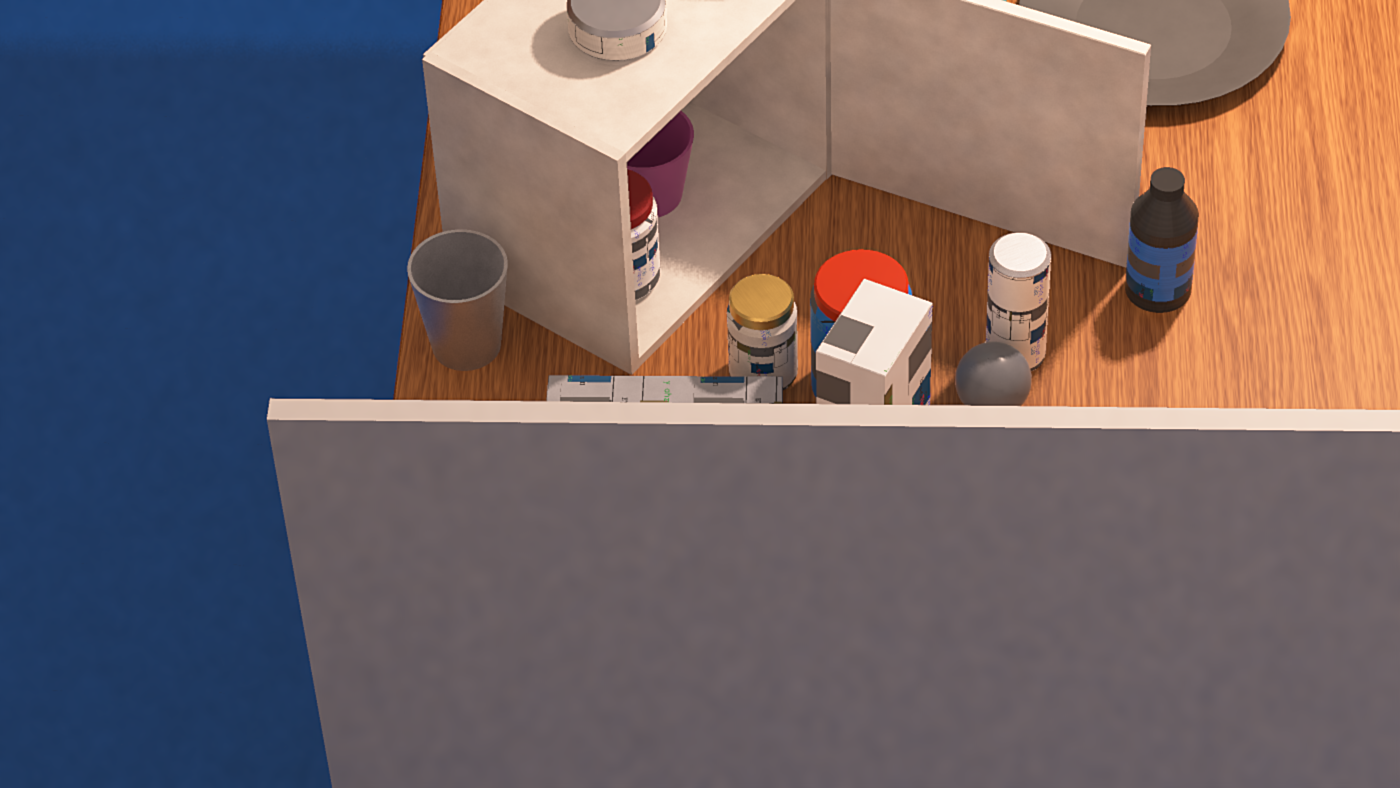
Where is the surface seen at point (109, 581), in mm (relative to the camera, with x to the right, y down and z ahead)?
(-686, 218, 4453)

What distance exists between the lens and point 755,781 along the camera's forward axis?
121.14 inches

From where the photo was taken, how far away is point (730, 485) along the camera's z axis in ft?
9.179

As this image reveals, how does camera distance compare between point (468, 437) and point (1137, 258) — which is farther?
point (1137, 258)

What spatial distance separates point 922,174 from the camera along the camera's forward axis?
11.447 feet

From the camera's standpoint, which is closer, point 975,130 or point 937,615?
point 937,615

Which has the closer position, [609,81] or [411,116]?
[609,81]

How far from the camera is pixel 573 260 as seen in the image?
3.333 metres

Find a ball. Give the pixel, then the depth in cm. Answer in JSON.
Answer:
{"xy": [993, 376], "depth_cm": 329.9}

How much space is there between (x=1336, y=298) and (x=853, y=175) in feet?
1.495

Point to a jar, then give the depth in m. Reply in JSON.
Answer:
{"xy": [762, 329], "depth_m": 3.303}

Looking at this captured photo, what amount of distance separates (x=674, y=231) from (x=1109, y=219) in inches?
15.56

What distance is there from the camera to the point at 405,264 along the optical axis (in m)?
4.771

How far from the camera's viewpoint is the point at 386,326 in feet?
15.432

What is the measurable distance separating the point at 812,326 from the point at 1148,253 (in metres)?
0.312

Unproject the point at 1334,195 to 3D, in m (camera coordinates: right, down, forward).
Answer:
(0.581, -0.182, 3.511)

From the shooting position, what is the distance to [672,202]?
3.496 metres

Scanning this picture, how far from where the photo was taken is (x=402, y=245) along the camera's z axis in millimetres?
4793

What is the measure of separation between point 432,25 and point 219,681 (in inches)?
42.95
